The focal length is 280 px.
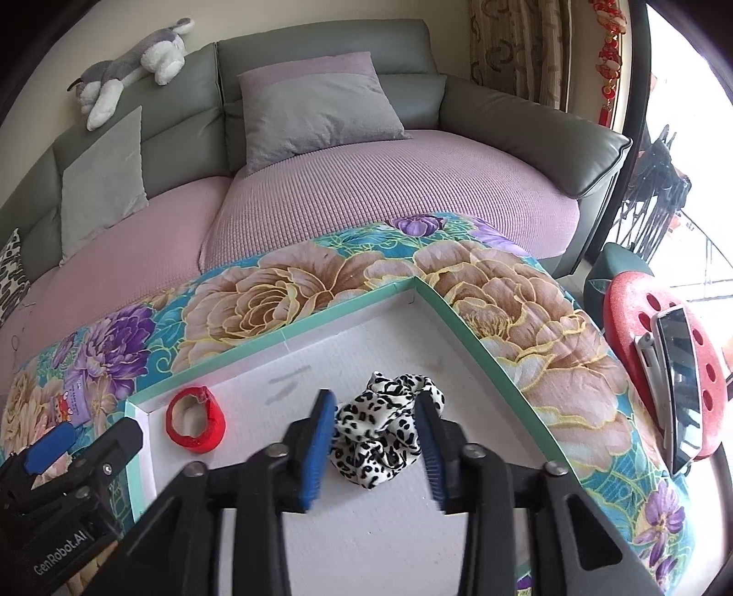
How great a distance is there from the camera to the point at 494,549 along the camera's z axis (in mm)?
41

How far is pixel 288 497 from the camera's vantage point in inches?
2.55

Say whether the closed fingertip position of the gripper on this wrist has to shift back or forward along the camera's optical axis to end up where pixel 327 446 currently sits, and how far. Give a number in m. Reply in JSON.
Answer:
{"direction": "back", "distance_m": 0.037}

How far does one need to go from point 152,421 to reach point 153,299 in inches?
7.62

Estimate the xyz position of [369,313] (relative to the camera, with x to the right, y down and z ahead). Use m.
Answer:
(-0.001, -0.009, 0.243)

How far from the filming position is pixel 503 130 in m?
0.585

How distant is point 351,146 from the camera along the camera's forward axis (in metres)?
0.580

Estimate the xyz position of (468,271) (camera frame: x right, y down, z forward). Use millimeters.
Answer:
(101, -54, 277)

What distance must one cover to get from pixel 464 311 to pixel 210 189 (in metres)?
0.729

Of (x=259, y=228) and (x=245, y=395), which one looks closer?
(x=245, y=395)

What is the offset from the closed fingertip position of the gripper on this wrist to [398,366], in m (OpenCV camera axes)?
(0.020, -0.003, 0.089)

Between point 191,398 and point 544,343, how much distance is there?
303mm

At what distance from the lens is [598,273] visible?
0.665 m

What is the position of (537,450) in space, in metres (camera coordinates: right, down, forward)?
(0.113, 0.087, 0.154)

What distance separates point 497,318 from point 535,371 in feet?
0.198

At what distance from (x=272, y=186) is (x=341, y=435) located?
19.19 inches

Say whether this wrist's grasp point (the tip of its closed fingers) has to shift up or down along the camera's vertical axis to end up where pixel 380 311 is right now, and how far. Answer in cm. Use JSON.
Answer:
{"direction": "up", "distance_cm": 4.7}

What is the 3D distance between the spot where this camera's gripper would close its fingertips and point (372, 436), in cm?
3.0

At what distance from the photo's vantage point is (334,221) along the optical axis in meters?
0.391

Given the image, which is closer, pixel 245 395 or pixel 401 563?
pixel 401 563

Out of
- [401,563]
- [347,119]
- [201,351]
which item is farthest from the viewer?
[347,119]

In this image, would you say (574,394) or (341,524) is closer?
(341,524)

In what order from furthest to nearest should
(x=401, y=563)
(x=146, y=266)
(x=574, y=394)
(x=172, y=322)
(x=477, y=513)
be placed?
(x=146, y=266)
(x=172, y=322)
(x=574, y=394)
(x=401, y=563)
(x=477, y=513)

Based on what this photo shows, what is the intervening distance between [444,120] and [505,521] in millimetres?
1044

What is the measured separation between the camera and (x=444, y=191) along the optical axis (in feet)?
1.405

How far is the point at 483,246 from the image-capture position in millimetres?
307

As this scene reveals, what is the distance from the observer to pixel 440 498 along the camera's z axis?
0.225 ft
